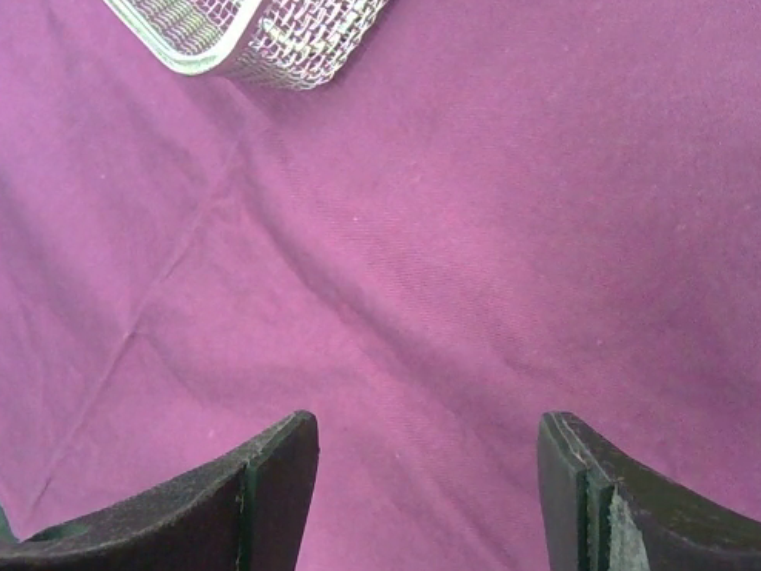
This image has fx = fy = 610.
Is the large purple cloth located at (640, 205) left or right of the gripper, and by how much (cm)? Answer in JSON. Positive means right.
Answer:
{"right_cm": 7.6}
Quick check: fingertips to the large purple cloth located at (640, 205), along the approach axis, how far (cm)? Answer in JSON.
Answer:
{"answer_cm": 9.8}
